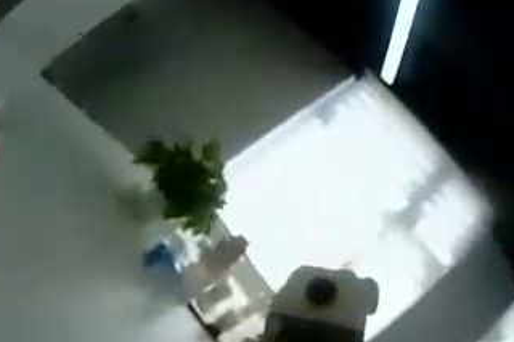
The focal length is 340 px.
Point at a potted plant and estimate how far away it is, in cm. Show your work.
Pixel: (183, 179)
Endpoints: (155, 187), (225, 187)
Size in pixels = 225 - 155 = 70 px
True size ≈ 25.5 cm
Depth = focal length * true size / size in pixels = 340 * 25.5 / 70 = 123.9 cm
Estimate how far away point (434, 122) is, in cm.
255.9
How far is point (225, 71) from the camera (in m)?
2.828
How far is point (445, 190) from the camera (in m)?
2.413
